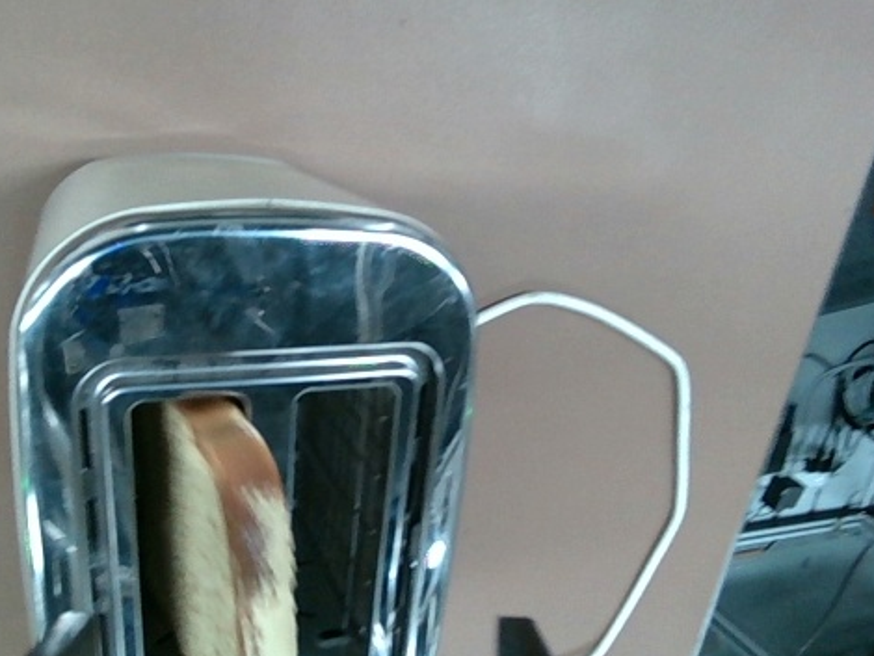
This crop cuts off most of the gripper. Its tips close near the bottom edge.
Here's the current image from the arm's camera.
1. What is the projected distance from the fingertips to the toaster at pixel (242,279) along the approach direction in centimetres? Number only.
5.9
2. In the gripper's frame of reference, is the bread at pixel (225,537) up or down from the jaws' axis, and how much in centimetres? Number only. Use signs: + is down.
-0.8
3. How much do the fingers need to go left or right to get in line with the bread at pixel (225,537) in centimetres? Number only. Use signs: + is right.
-2.5
